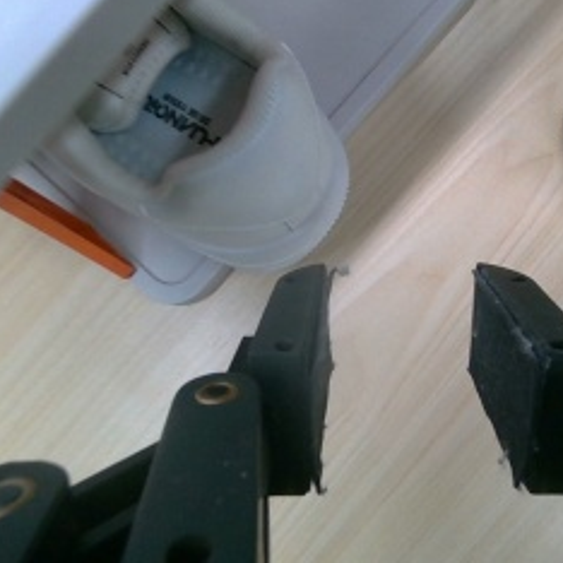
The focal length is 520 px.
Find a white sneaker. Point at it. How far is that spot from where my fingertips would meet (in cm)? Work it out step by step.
Where the fingertips would meet: at (396, 309), depth ≈ 11.4 cm
White sneaker: at (215, 157), depth ≈ 15.1 cm
Forward = object depth − fingertip depth = 15.1 − 11.4 = 3.7 cm
Right of the fingertips ≈ -4.9 cm
Down from the fingertips ≈ -4.1 cm
Distance = √(forward² + right² + down²) = √(3.7² + (-4.9)² + (-4.1)²) = 7.4 cm
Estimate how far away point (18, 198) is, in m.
0.207
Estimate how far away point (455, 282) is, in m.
0.255
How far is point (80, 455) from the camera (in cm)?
25.7
